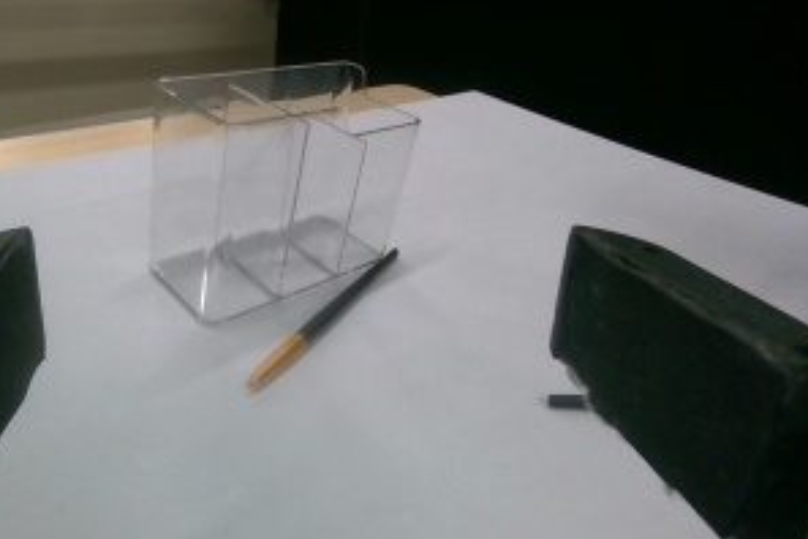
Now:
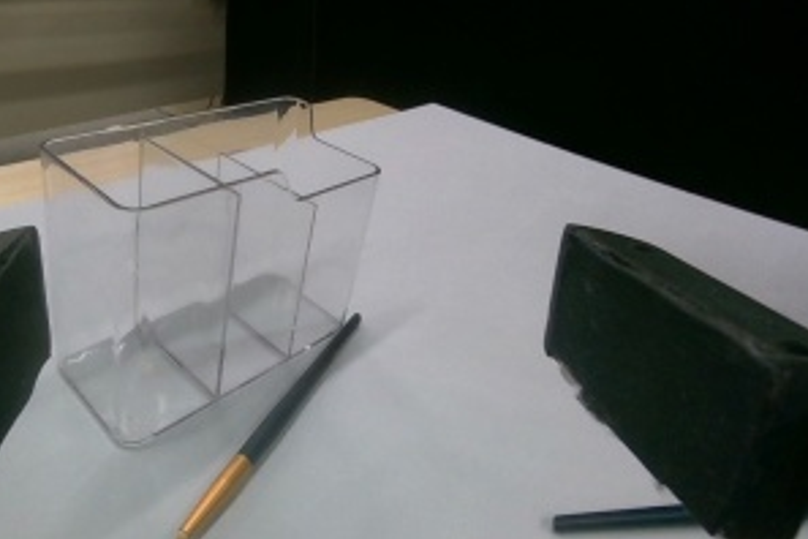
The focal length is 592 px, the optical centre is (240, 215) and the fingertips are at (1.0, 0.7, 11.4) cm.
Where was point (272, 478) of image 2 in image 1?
[321, 355]
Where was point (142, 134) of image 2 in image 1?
[228, 79]
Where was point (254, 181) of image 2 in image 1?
[318, 114]
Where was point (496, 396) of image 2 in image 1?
[510, 316]
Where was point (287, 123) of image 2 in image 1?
[344, 82]
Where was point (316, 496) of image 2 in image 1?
[357, 368]
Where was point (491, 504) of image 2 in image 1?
[497, 387]
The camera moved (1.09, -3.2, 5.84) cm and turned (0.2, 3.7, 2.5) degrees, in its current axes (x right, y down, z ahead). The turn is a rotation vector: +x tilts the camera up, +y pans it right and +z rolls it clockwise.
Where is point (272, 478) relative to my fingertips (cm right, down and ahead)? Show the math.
In image 1: (321, 355)
Lens distortion: small
Corrected for the turn = (321, 355) rotated by (-0.2, -3.7, -2.5) degrees = (288, 353)
Shift in y = 353 - 478 = -125 px
Pixels from centre = 353 - 215 = 138 px
Depth = (focal length * move down - pixels from centre * move ahead) / shift = (592 * (-3.2) - 138 * 5.84) / (-125) = (-1894.4 - 805.92) / (-125) = -2700.32 / (-125) = 21.6 cm
Right of the camera = (x - centre x) * depth / focal length = (272 - 240) * 21.6 / 592 = 1.2 cm
Down from the camera = (y - centre y) * depth / focal length = (478 - 215) * 21.6 / 592 = 9.6 cm
From the fingertips = (right, down, depth) - fingertips = (1.2, 9.6, 21.6) - (1.0, 0.7, 11.4) = (0.2, 8.9, 10.2) cm
If I closed now, would that point be between the fingertips? no
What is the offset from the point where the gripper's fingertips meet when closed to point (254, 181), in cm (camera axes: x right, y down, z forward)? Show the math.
In image 1: (318, 114)
Lens distortion: small
Corrected for the turn = (318, 114) rotated by (-0.2, -3.7, -2.5) degrees = (275, 114)
Shift in y = 114 - 181 = -67 px
Pixels from centre = 114 - 215 = -101 px
Depth = (focal length * move down - pixels from centre * move ahead) / shift = (592 * (-3.2) - (-101) * 5.84) / (-67) = (-1894.4 - (-589.84)) / (-67) = -1304.56 / (-67) = 19.5 cm
Right of the camera = (x - centre x) * depth / focal length = (254 - 240) * 19.5 / 592 = 0.5 cm
Down from the camera = (y - centre y) * depth / focal length = (181 - 215) * 19.5 / 592 = -1.1 cm
From the fingertips = (right, down, depth) - fingertips = (0.5, -1.1, 19.5) - (1.0, 0.7, 11.4) = (-0.5, -1.8, 8.1) cm
If I closed now, would that point be between the fingertips? no
